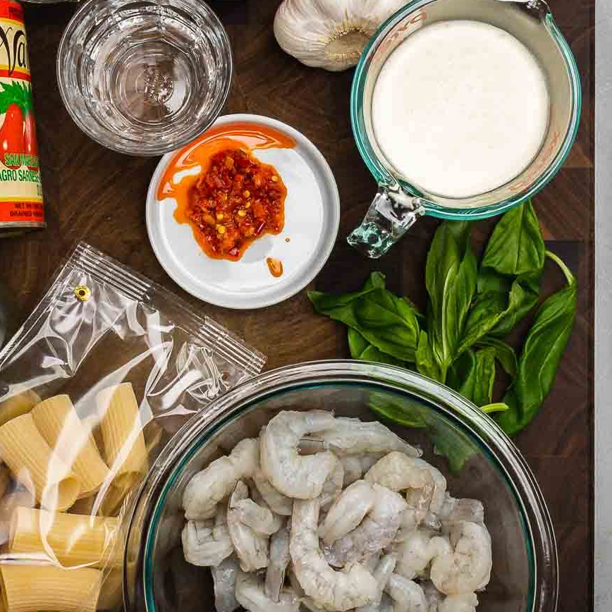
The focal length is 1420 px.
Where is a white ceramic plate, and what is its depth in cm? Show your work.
Position in the image: (280, 247)
Opposite edges: (175, 278), (335, 185)
Apparent span = √((335 − 175)² + (278 − 185)²) = 185 px
Actual span ≈ 9.4 cm
Distance from the camera = focal length × actual span ÷ apparent span = 1420 × 9.4 ÷ 185 = 72.2 cm
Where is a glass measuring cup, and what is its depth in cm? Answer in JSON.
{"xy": [493, 201], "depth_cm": 67.4}
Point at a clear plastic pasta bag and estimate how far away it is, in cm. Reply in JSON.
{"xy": [22, 515], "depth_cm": 67.2}
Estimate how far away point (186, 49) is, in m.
0.725
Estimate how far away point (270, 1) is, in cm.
72.0
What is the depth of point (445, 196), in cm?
67.8
